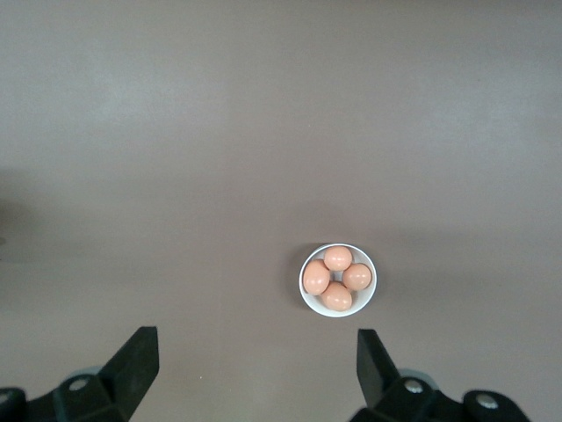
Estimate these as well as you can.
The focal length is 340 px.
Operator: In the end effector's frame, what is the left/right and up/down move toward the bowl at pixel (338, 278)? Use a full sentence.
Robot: In gripper coordinates, pointing the fingers straight at the bowl at pixel (338, 278) calls for a shift of 102 millimeters right and 88 millimeters down.
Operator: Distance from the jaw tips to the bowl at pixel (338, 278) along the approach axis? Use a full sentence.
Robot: The approach-axis offset between the TCP and the bowl at pixel (338, 278) is 368 millimeters.
